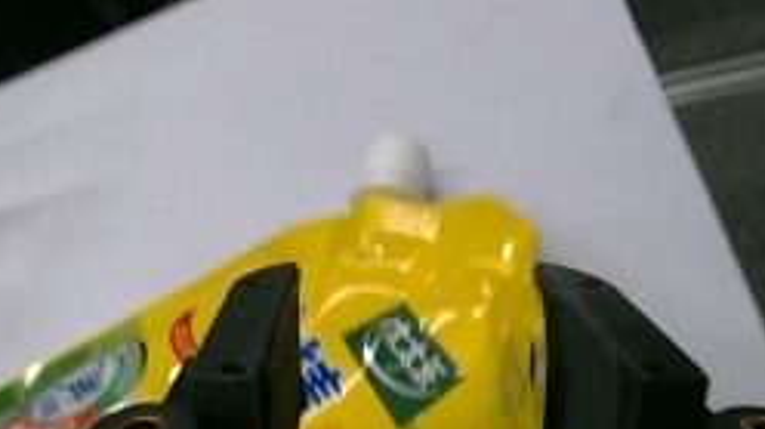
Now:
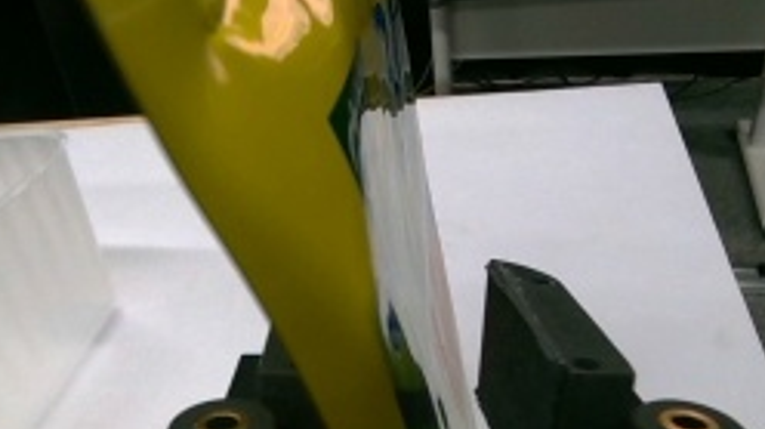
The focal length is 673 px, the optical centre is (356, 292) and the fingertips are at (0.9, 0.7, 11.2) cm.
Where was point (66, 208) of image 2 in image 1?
out of view
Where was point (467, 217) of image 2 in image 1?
[334, 64]
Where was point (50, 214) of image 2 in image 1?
out of view
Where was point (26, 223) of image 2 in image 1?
out of view
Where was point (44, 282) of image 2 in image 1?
out of view
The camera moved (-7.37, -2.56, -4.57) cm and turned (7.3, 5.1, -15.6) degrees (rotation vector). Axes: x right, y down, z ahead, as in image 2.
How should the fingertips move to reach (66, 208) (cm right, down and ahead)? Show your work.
In image 1: out of view, so can't triangulate
Depth ~ 28.8 cm
Right of the camera = (x - centre x) * depth / focal length = (66 - 356) * 28.8 / 673 = -12.4 cm
Down from the camera = (y - centre y) * depth / focal length = (208 - 292) * 28.8 / 673 = -3.6 cm
From the fingertips = (right, down, depth) - fingertips = (-12.4, -3.6, 28.8) - (0.9, 0.7, 11.2) = (-13.3, -4.3, 17.6) cm
Would the fingertips close on that exact spot? no
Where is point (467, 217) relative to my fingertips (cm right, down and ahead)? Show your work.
In image 1: (334, 64)
Lens distortion: small
With the camera's turn undone = (334, 64) rotated by (-7.3, -5.1, 15.6) degrees = (325, 149)
Parallax in x = 325 - 467 = -142 px
Pixels from centre = 325 - 356 = -31 px
Depth = (focal length * move right - pixels from centre * move ahead) / parallax = (673 * (-7.37) - (-31) * (-4.57)) / (-142) = (-4960.01 - 141.67) / (-142) = -5101.68 / (-142) = 35.9 cm
Right of the camera = (x - centre x) * depth / focal length = (467 - 356) * 35.9 / 673 = 5.9 cm
Down from the camera = (y - centre y) * depth / focal length = (217 - 292) * 35.9 / 673 = -4.0 cm
From the fingertips = (right, down, depth) - fingertips = (5.9, -4.0, 35.9) - (0.9, 0.7, 11.2) = (5.0, -4.7, 24.7) cm
Would the fingertips close on that exact spot? no
